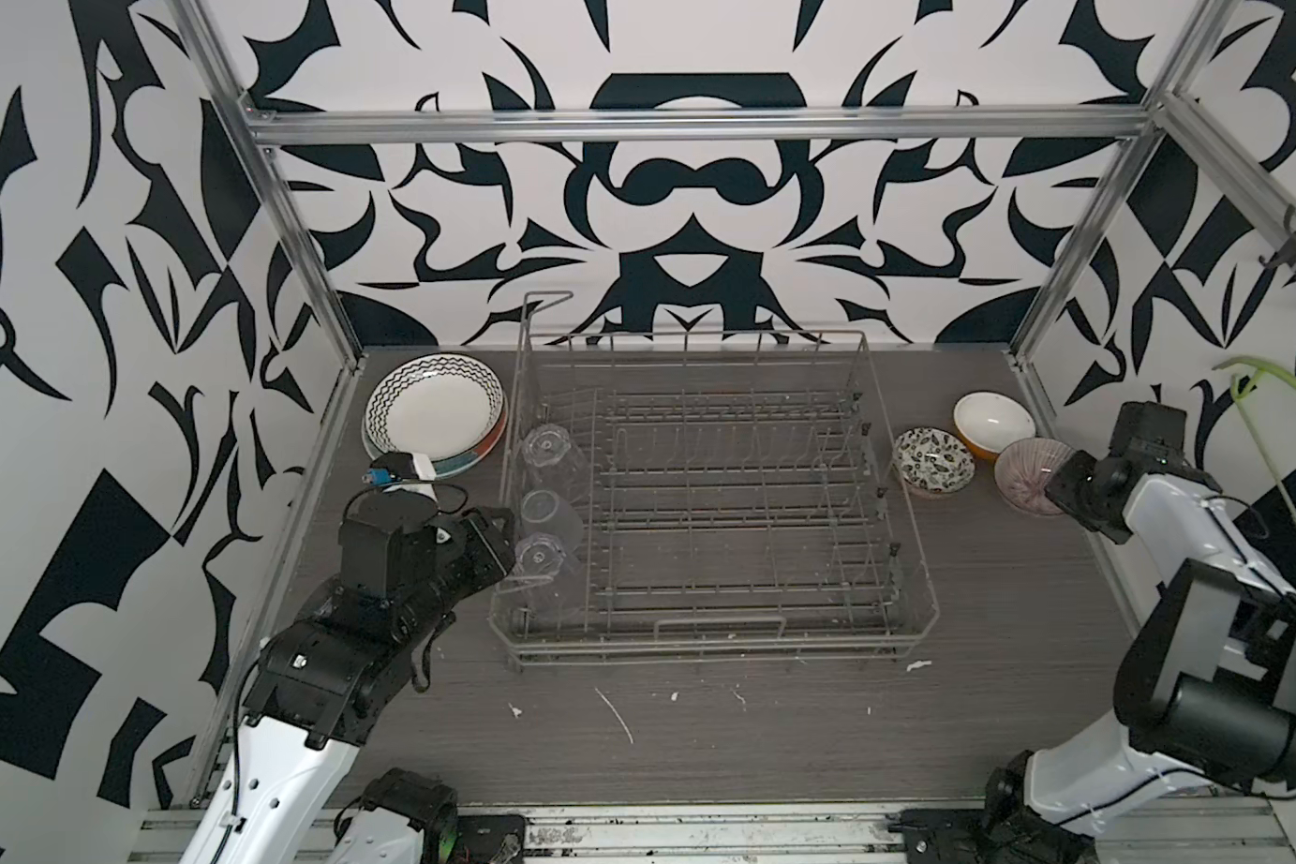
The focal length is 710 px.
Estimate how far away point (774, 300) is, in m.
1.206
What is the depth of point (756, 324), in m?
1.246
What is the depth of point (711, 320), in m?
1.227
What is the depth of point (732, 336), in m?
1.261
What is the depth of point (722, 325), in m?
1.245
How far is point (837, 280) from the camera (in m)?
1.180
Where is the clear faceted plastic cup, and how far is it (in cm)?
(628, 572), 98.7 cm
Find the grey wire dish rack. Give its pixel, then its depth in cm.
(687, 497), 100.0 cm
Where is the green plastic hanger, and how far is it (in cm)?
(1238, 384), 80.0 cm
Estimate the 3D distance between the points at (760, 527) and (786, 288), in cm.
43.7
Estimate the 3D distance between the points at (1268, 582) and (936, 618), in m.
0.322
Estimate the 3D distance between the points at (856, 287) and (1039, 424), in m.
0.376
